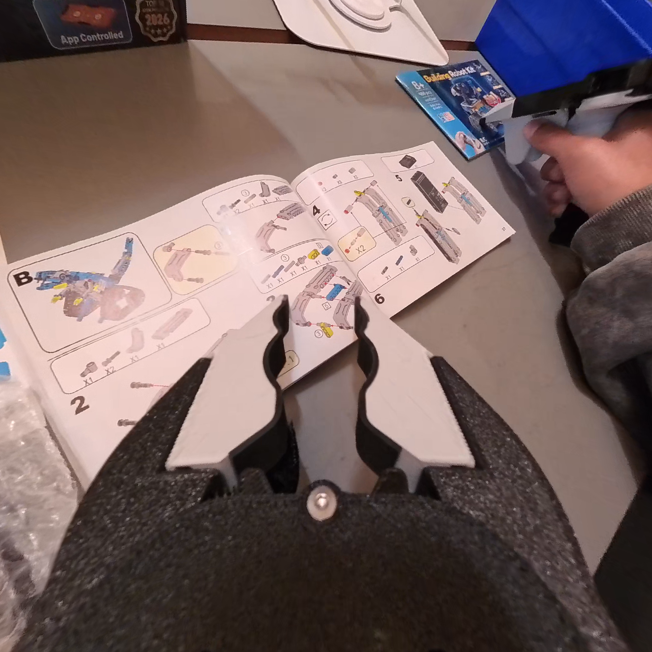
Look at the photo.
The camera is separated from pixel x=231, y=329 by six inches.
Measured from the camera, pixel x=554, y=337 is ten inches away.
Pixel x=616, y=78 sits eight inches from the camera.
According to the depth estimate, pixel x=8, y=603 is three inches from the camera.
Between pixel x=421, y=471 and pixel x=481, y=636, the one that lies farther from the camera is pixel x=421, y=471.
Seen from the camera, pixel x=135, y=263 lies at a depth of six inches.
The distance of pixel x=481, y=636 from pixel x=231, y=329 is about six inches.
